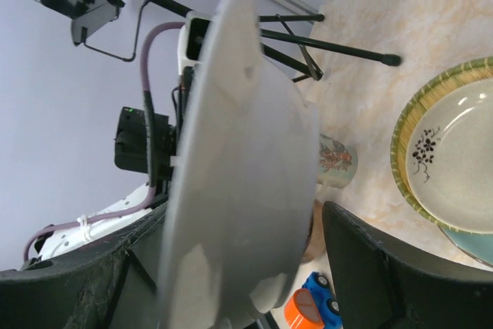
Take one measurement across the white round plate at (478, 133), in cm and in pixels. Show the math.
Actual size: about 15.0 cm
Edge pixels: (477, 81), (477, 232)
Size in pixels = 232 - 81 = 151 px
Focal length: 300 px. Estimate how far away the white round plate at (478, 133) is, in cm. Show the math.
Depth = focal length * actual size / size in pixels = 300 * 15.0 / 151 = 29.8 cm
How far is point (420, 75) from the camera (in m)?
0.427
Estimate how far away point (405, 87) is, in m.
0.447
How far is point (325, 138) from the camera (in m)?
0.480
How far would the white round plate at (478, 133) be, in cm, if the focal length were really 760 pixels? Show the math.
Depth = focal length * actual size / size in pixels = 760 * 15.0 / 151 = 75.5 cm
